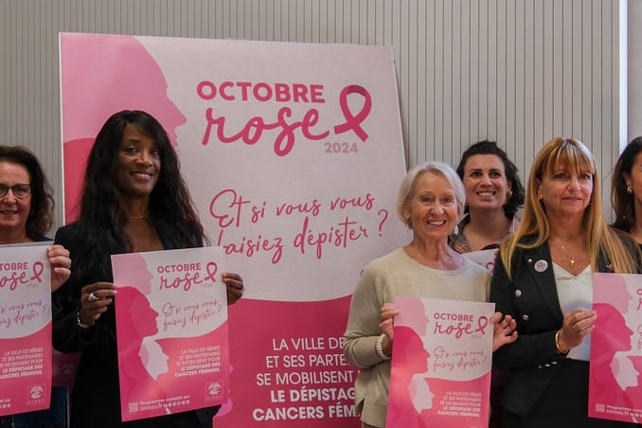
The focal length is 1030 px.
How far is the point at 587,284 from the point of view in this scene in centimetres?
281

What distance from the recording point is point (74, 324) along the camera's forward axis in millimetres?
2594

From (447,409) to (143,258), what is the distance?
2.92ft

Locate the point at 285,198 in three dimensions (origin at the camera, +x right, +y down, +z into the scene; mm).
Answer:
(-116, -50, 3268)

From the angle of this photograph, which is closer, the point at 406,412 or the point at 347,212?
the point at 406,412

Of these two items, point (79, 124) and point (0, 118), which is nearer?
point (79, 124)

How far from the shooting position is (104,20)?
4.06 m

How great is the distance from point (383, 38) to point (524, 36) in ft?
1.61

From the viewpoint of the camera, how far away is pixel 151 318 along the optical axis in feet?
8.45

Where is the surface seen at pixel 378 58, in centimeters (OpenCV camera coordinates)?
(19, -53, 351)

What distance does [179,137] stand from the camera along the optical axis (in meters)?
3.18

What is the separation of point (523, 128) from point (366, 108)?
21.7 inches

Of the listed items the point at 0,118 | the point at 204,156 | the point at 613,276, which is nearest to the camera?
the point at 613,276

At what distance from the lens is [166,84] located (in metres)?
3.19

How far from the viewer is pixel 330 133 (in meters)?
3.36

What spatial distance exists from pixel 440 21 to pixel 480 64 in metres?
0.21

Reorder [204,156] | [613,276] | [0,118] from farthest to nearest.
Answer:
1. [0,118]
2. [204,156]
3. [613,276]

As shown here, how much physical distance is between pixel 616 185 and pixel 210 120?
1.23 m

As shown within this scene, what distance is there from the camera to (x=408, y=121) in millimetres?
3688

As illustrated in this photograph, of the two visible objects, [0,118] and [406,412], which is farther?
[0,118]

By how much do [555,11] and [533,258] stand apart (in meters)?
1.06

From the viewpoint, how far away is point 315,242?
3273 mm

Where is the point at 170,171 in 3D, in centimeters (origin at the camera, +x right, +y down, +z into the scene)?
(-41, -11, 275)
